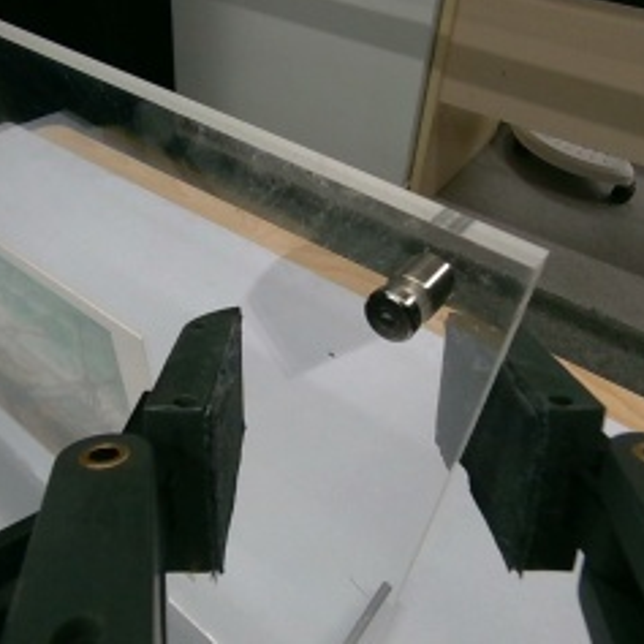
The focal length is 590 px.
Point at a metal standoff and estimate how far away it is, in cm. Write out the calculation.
Position in the image: (406, 297)
Edges: (374, 331), (444, 262)
Size in the image = sqrt((444 - 374)**2 + (331 - 262)**2) = 98 px
Real size ~ 1.3 cm
Distance = focal length * real size / size in the image = 590 * 1.3 / 98 = 7.8 cm
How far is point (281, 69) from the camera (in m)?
1.515
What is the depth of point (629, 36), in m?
1.078
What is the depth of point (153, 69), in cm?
138.5
